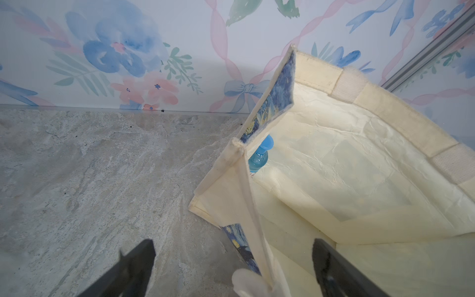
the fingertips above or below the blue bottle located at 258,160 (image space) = Below.
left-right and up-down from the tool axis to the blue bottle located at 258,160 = Right 4.2 centimeters; down 5.5 centimeters.
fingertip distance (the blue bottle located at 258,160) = 19.9 centimeters.
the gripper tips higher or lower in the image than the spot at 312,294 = Higher.
